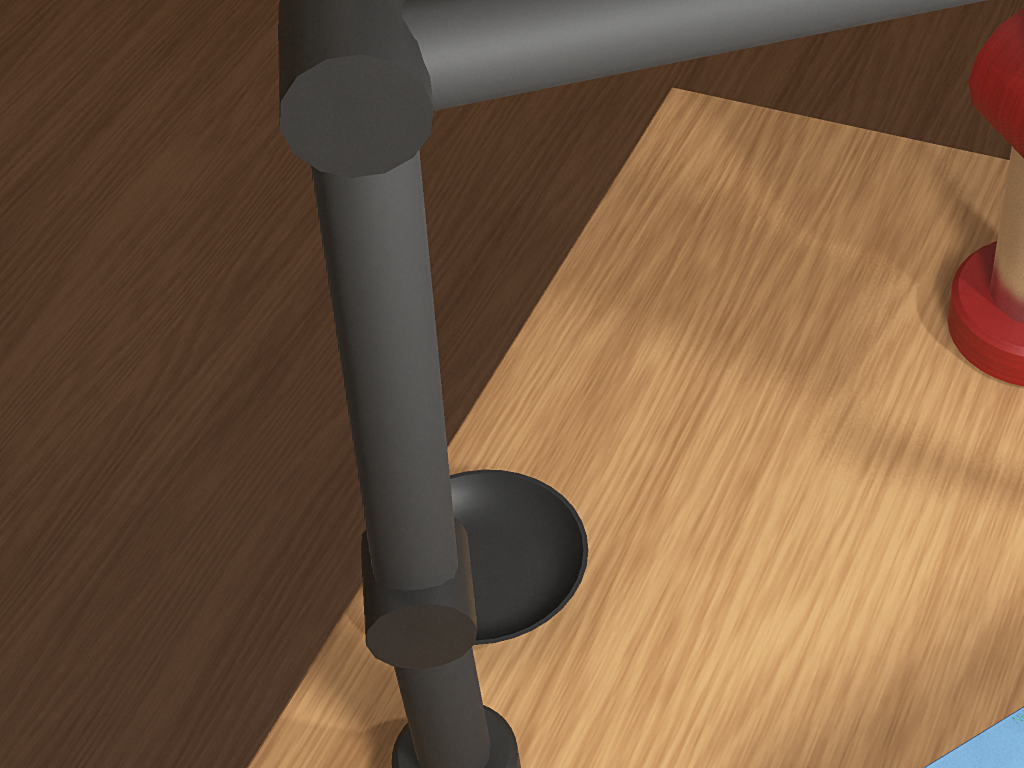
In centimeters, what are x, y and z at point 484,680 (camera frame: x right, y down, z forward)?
(-1.6, 17.1, 101.6)

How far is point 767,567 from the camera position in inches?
41.39

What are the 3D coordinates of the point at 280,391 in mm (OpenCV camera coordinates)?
(-306, 10, 2333)

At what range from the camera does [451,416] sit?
227.6 cm

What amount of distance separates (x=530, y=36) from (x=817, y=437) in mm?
556

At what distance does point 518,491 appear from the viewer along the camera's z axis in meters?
1.087

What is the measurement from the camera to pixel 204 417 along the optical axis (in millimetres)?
2314

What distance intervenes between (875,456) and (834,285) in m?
0.153

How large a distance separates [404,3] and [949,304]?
0.651m

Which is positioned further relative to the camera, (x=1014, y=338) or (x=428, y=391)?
(x=1014, y=338)

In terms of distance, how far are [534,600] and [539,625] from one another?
0.117 feet

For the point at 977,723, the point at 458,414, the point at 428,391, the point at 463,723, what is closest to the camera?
the point at 428,391

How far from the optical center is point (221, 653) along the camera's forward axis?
6.754ft

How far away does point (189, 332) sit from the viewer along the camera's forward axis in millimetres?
2424

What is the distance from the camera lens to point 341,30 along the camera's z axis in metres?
0.585

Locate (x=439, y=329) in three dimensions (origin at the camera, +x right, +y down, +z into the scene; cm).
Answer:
(-9.8, -7.4, 238.4)

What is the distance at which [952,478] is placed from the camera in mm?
1084

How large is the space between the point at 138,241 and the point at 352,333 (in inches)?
76.54

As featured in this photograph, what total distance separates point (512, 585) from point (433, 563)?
0.265 meters

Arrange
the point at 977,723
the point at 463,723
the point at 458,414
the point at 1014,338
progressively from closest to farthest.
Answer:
the point at 463,723 < the point at 977,723 < the point at 1014,338 < the point at 458,414

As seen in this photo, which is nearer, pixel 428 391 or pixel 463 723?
pixel 428 391

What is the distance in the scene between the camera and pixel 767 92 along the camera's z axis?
2660 millimetres
